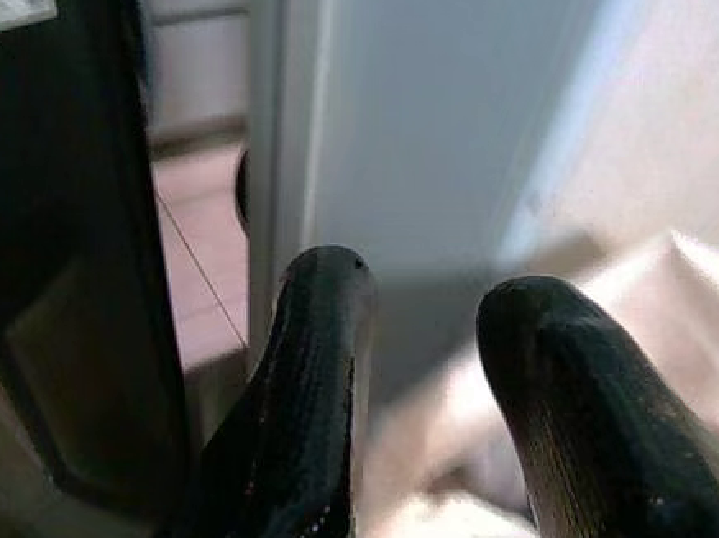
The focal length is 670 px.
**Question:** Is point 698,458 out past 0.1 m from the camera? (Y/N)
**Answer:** N

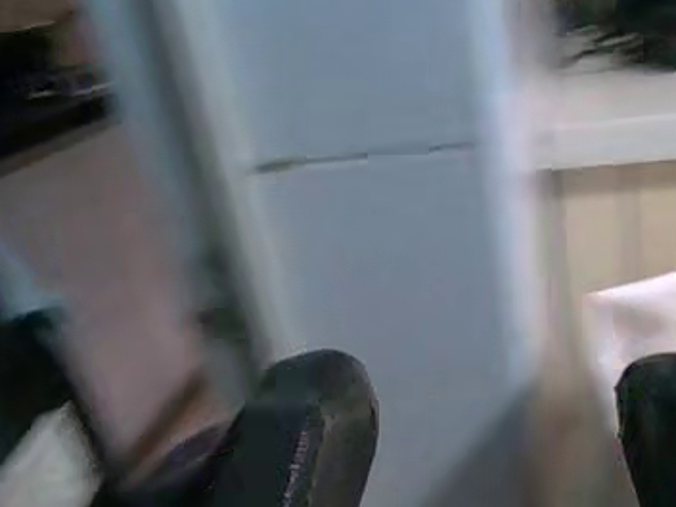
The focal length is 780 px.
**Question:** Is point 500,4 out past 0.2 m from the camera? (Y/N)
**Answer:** Y

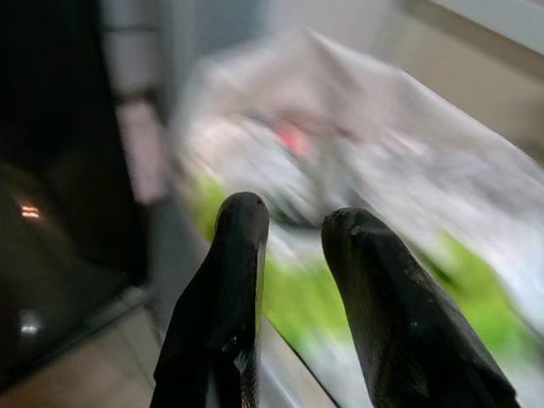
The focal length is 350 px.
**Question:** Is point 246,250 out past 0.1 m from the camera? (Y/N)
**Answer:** N

